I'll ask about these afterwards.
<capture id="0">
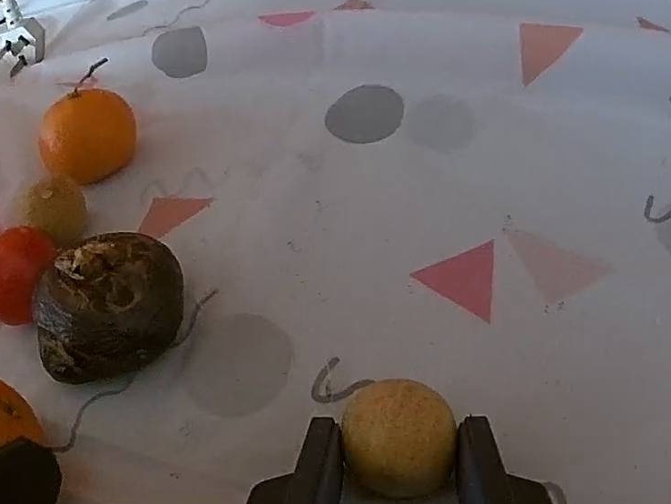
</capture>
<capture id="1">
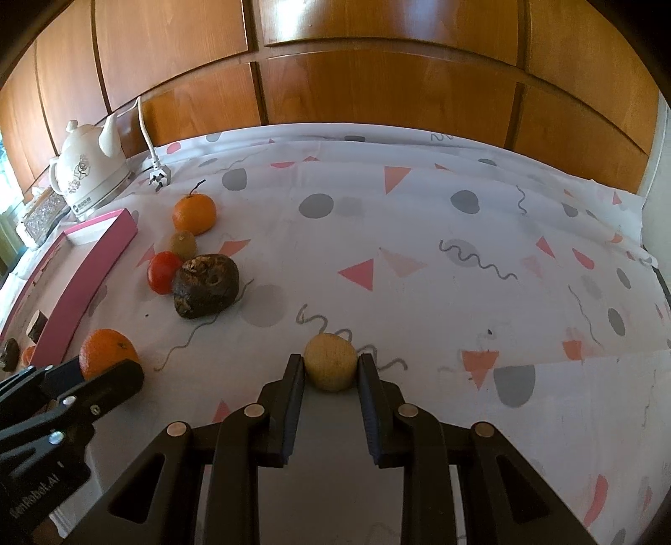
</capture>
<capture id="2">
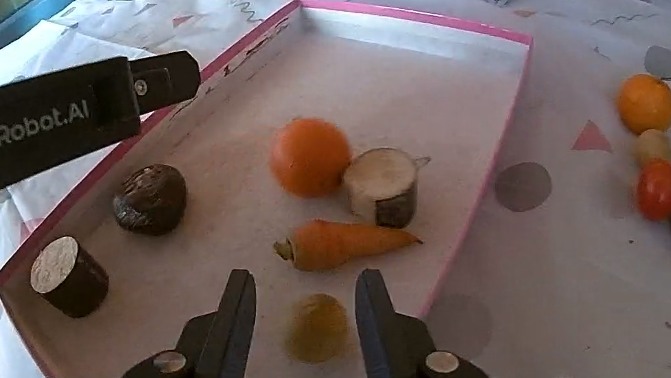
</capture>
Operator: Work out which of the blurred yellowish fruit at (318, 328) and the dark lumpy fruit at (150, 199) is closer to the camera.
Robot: The blurred yellowish fruit.
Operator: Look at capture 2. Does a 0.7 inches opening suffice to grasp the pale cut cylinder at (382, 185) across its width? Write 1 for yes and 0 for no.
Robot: 0
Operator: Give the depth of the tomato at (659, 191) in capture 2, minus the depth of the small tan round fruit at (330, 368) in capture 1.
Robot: 1.8 inches.
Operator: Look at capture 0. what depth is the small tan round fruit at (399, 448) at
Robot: About 4.2 inches.
